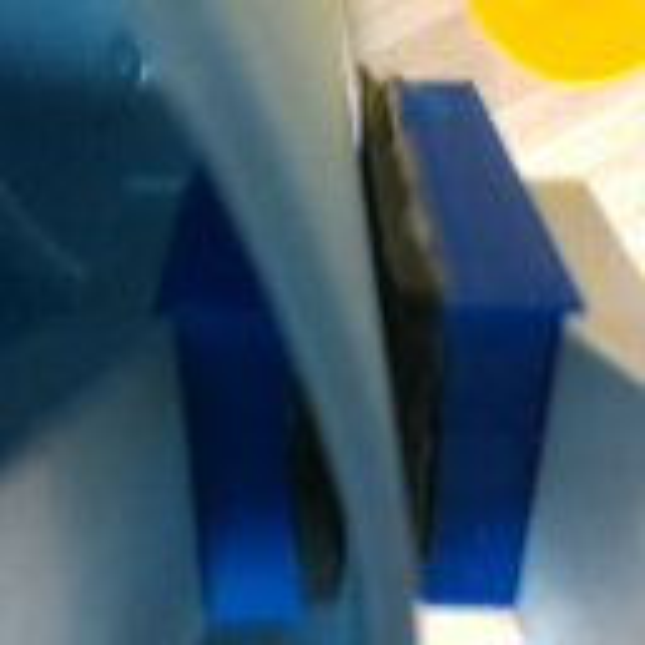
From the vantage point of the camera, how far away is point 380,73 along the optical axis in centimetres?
26.6

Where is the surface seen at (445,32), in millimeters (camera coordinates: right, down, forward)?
(50, -89, 258)

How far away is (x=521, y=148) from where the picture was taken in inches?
10.83

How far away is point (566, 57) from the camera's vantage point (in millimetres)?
233

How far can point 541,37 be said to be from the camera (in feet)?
0.771

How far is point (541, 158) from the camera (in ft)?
0.911

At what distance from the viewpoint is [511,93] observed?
0.266 metres

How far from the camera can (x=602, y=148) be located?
0.279 metres

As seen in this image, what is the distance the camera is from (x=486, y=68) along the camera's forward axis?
0.262 m

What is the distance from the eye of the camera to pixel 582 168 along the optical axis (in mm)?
282
